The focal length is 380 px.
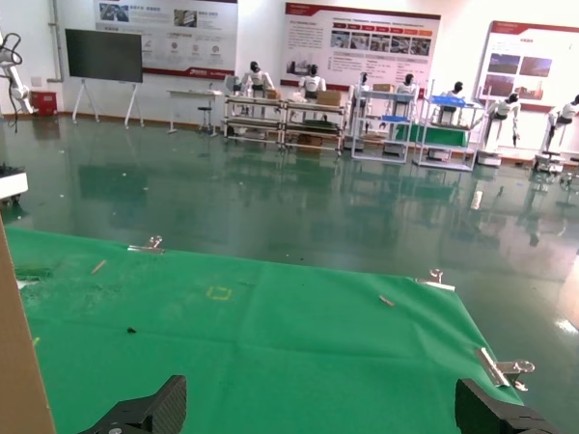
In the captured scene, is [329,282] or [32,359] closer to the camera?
[32,359]

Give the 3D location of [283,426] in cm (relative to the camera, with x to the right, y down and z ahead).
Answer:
(-0.7, 22.7, 40.2)

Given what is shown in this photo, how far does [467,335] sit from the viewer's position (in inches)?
23.34

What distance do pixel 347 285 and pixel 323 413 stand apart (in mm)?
327

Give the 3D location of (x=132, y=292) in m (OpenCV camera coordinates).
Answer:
(-0.263, 0.127, 0.636)

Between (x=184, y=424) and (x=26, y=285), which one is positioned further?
(x=26, y=285)

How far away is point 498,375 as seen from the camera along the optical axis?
507 mm

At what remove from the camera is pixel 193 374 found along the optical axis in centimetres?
46.7

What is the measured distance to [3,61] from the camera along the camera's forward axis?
267.9cm

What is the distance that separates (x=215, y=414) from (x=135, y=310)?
25.1cm

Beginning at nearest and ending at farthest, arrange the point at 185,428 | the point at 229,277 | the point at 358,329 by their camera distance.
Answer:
the point at 185,428, the point at 358,329, the point at 229,277

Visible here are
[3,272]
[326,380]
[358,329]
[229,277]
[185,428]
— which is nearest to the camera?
[3,272]

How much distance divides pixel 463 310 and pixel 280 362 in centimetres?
37.1

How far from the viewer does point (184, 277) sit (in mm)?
704

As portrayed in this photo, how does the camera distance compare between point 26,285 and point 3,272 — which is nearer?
point 3,272

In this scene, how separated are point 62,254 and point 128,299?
0.777 ft

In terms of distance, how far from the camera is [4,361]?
0.27 metres

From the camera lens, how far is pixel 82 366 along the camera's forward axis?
0.46 m

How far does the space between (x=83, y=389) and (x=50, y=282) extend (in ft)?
0.94

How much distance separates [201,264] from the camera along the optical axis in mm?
759

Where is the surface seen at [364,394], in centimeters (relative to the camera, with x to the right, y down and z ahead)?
(9.2, 21.8, 45.4)

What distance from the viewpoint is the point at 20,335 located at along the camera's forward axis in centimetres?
27.6

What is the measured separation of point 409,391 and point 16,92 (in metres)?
3.32
